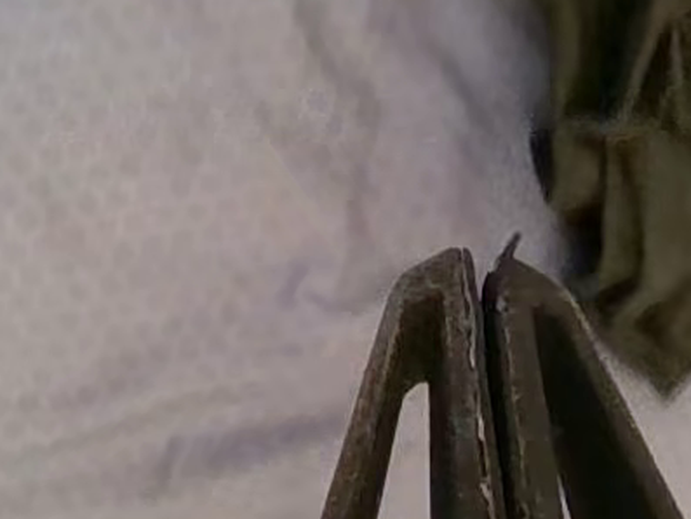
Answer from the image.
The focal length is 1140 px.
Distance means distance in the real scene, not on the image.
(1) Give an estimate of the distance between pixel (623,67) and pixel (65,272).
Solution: 15.8 centimetres
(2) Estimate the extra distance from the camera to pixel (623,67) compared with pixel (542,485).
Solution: 19.8 centimetres
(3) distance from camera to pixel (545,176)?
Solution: 31.6 centimetres
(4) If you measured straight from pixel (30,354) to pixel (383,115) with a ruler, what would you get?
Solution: 11.9 centimetres
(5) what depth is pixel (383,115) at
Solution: 31.6 centimetres
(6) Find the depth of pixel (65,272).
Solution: 31.0 centimetres
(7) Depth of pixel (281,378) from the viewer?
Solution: 32.7 centimetres
